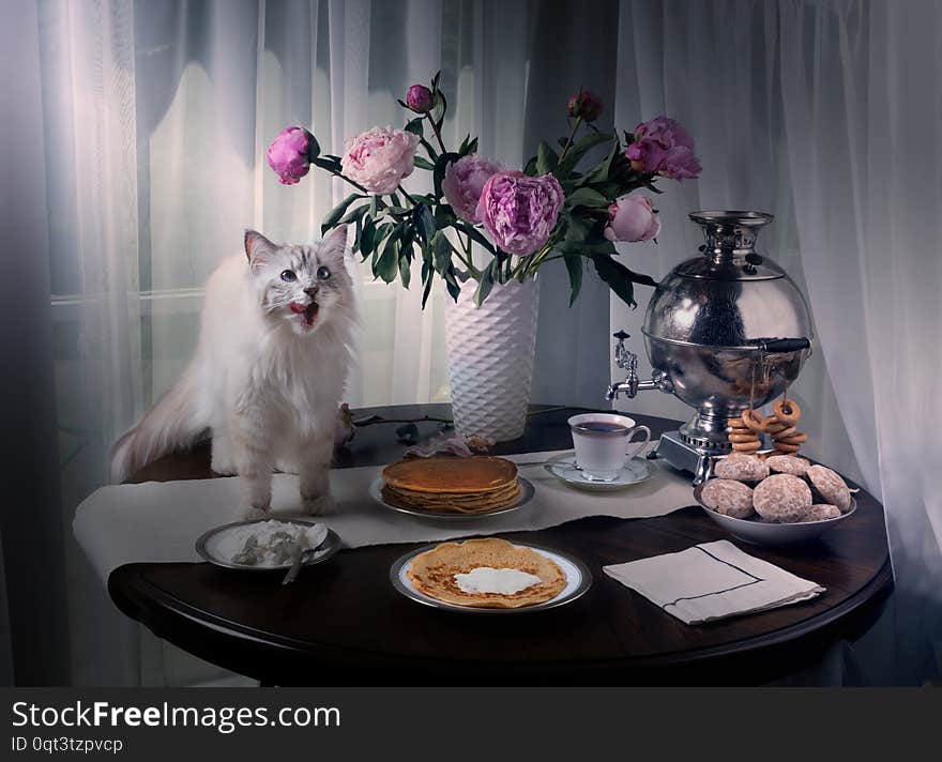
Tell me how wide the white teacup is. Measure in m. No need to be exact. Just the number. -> 0.1
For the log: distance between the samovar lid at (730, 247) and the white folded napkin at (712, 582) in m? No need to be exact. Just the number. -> 0.6
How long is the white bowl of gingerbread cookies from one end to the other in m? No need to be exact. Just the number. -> 0.2
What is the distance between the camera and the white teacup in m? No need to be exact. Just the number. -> 1.9
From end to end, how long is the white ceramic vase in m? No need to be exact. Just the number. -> 0.2
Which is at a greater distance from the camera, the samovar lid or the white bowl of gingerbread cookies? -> samovar lid
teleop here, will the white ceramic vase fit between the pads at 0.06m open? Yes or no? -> No
